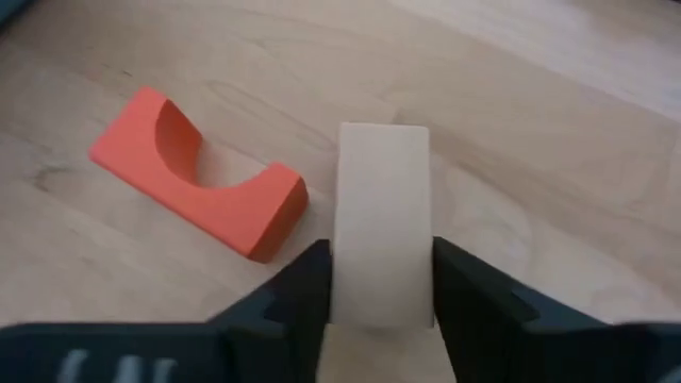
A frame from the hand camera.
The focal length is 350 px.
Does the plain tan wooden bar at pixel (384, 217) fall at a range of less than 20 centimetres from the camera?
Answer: yes
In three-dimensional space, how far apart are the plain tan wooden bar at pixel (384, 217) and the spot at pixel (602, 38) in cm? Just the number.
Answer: 13.8
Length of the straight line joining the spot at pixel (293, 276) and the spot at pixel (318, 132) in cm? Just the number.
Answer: 7.4
